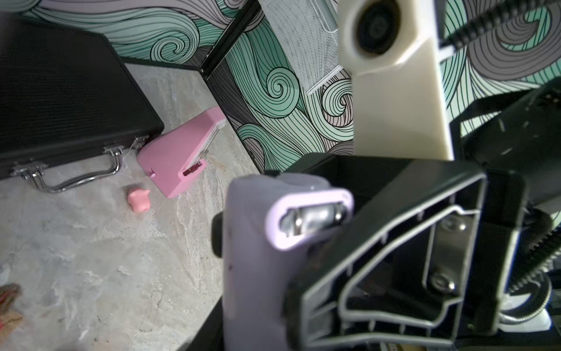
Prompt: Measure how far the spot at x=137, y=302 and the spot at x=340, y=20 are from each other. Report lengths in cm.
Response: Close to 42.3 cm.

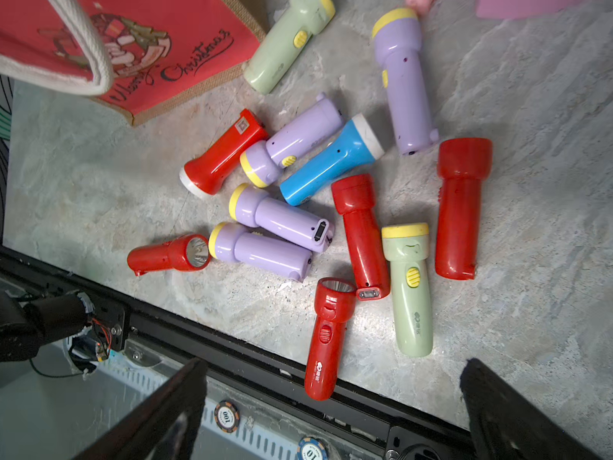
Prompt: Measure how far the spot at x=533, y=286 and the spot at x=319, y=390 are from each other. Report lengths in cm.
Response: Close to 24.0 cm.

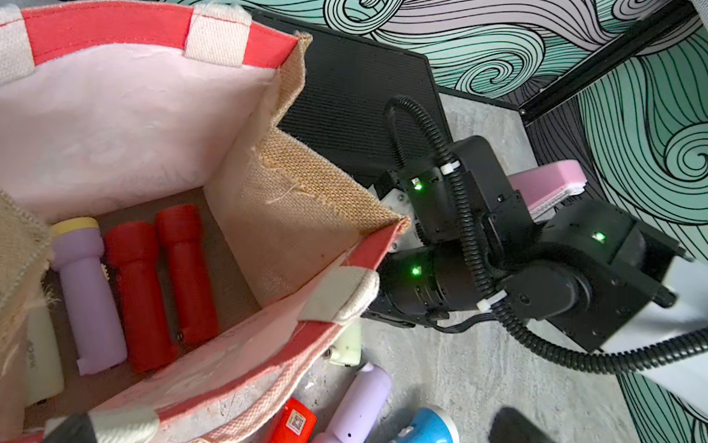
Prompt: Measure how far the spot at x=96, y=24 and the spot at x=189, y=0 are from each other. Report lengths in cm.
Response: Close to 36.7 cm.

